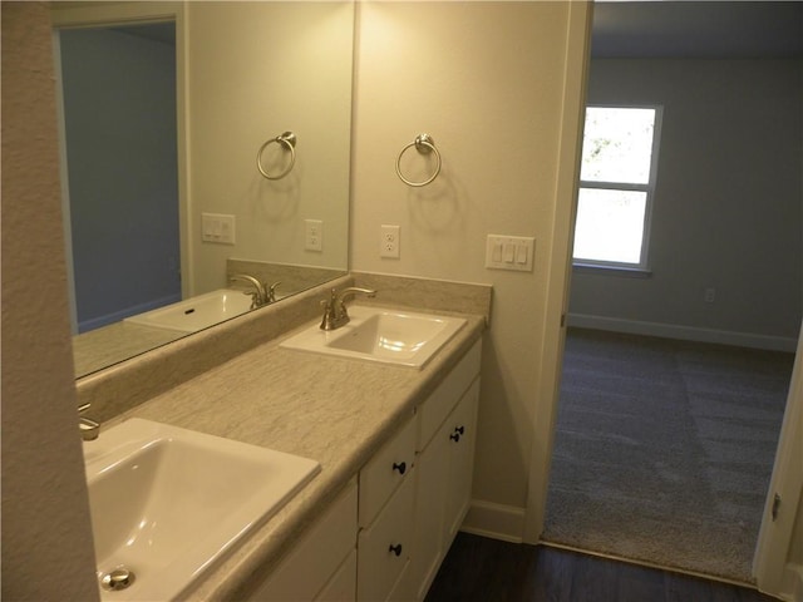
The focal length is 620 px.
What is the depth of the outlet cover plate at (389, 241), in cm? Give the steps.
Endpoints: (389, 224), (389, 259)
True size ≈ 12.9 cm
Size in the image = 259 - 224 = 35 px
Distance = focal length × true size / size in the image = 620 × 12.9 / 35 = 228.5 cm
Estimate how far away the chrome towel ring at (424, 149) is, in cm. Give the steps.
Endpoints: (420, 134), (420, 187)
True size ≈ 18.6 cm
Size in the image = 187 - 134 = 53 px
Distance = focal length × true size / size in the image = 620 × 18.6 / 53 = 217.6 cm
